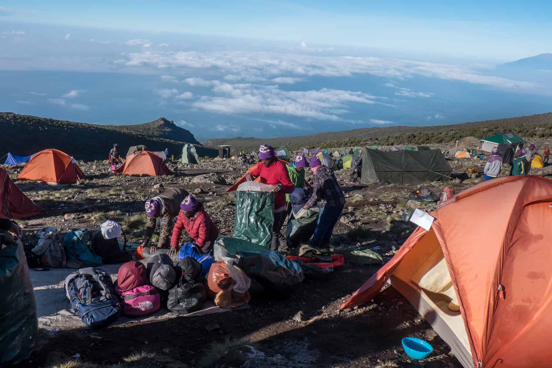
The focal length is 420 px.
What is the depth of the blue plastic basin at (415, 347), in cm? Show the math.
Endpoints: (401, 342), (432, 351)
Physical size ≈ 33.8 cm
Apparent size = √((432 - 401)² + (351 - 342)²) = 32 px
Depth = focal length × physical size / apparent size = 420 × 33.8 / 32 = 443.6 cm
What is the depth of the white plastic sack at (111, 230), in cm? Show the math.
Endpoints: (100, 229), (121, 229)
Physical size ≈ 30.4 cm
Apparent size = 121 - 100 = 21 px
Depth = focal length × physical size / apparent size = 420 × 30.4 / 21 = 608.0 cm
